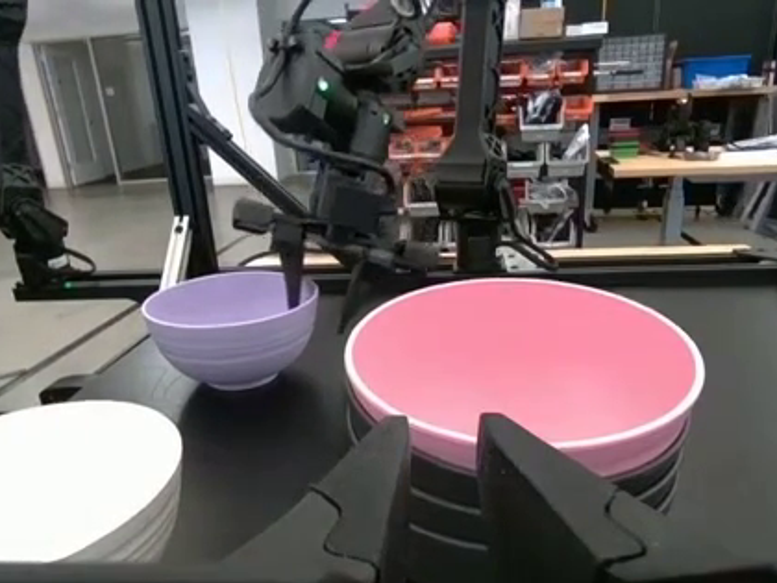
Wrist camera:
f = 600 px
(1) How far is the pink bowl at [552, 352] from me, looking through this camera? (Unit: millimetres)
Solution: ~315 mm
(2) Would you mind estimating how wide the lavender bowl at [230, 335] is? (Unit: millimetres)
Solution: ~127 mm
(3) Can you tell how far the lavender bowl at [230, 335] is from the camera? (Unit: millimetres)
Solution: ~451 mm
